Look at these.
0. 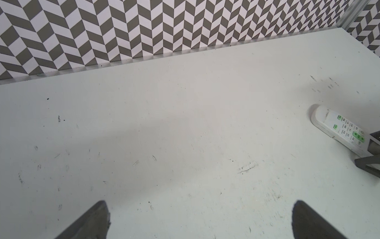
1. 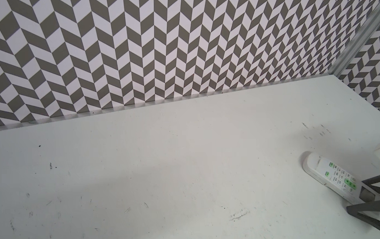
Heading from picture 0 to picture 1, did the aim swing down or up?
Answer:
Up
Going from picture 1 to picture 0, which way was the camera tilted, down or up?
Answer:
Down
